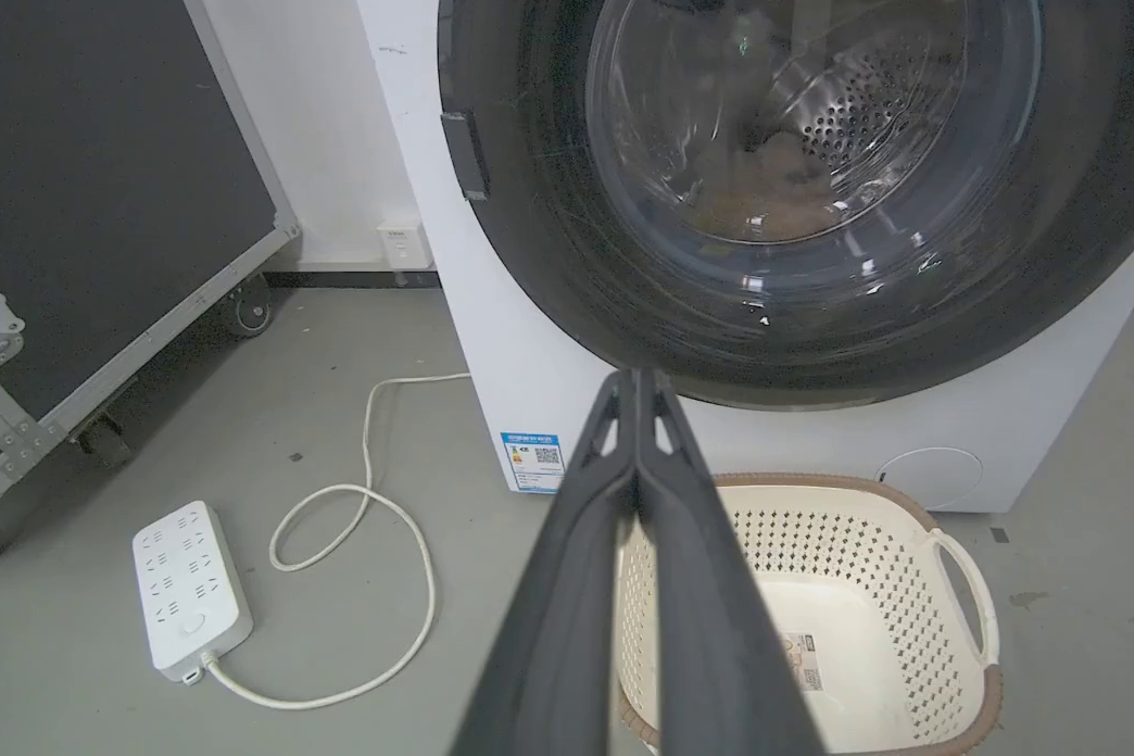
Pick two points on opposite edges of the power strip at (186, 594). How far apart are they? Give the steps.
Real size ~ 11.0 cm
Opposite edges: (142, 610), (236, 577)
Size in pixels = sqrt((236 - 142)**2 + (610 - 577)**2) = 100 px
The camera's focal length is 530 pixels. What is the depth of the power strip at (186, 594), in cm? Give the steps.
Depth = focal length * real size / size in pixels = 530 * 11.0 / 100 = 58.3 cm
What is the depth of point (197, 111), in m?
0.86
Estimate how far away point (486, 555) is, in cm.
64.9
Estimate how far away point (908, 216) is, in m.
0.43
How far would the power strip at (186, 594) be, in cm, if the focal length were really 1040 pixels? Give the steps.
Depth = focal length * real size / size in pixels = 1040 * 11.0 / 100 = 114.4 cm
